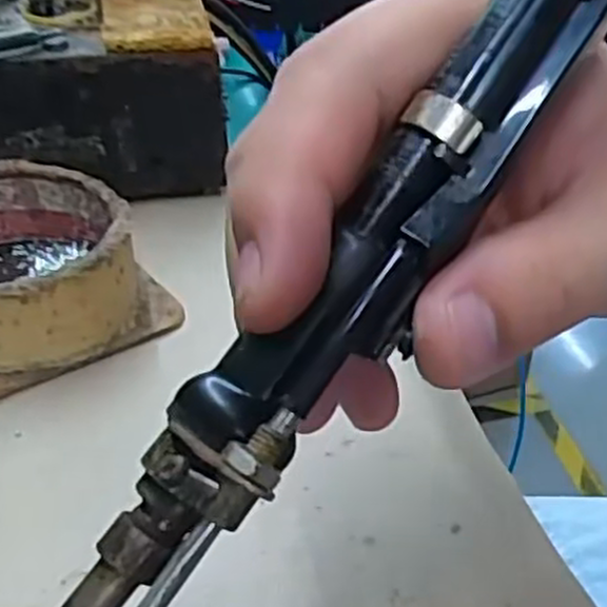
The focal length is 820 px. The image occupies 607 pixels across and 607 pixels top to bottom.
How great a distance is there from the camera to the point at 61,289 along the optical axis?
29.8 cm

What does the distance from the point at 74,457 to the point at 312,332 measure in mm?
156

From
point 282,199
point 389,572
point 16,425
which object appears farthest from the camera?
point 16,425

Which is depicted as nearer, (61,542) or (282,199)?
(282,199)

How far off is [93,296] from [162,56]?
0.117 meters

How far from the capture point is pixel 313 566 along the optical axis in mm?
239

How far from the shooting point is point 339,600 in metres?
0.229

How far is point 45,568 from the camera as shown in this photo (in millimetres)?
242

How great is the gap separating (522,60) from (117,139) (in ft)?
0.866

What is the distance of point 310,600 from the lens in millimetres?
229

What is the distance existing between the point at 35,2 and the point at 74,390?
0.184 metres

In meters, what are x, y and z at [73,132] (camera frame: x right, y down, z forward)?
(-0.095, -0.070, 0.383)

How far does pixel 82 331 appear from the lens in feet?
1.025

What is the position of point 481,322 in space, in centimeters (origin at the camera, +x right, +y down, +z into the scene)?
(3.2, 0.3, 14.6)

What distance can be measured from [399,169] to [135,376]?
185mm

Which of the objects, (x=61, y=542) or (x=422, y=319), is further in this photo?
(x=61, y=542)

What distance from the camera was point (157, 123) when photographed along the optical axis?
39.0 centimetres

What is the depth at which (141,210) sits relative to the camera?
39.8cm

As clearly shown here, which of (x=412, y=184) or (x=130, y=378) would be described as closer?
(x=412, y=184)

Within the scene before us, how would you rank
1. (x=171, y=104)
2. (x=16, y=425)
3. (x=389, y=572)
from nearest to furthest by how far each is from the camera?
(x=389, y=572) → (x=16, y=425) → (x=171, y=104)

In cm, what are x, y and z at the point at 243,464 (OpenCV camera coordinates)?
(-1.0, 2.6, 13.4)

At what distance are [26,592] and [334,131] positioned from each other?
0.164 metres

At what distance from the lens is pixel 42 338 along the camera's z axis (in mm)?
305
